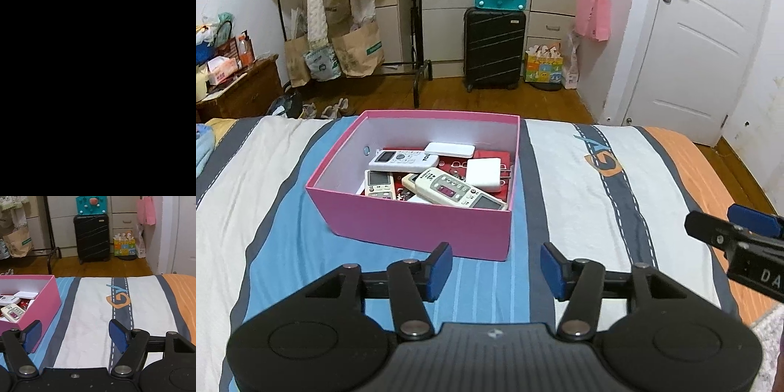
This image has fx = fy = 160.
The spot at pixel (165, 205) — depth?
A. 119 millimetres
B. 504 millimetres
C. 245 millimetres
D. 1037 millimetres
D. 1037 millimetres
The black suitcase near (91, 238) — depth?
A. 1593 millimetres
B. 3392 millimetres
A. 1593 millimetres
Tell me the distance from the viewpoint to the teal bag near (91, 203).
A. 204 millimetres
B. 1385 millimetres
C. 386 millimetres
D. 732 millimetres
B. 1385 millimetres
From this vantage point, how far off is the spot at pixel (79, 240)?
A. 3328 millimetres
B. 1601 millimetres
B. 1601 millimetres
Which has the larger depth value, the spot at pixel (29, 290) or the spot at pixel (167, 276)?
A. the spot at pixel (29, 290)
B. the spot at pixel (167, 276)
B. the spot at pixel (167, 276)
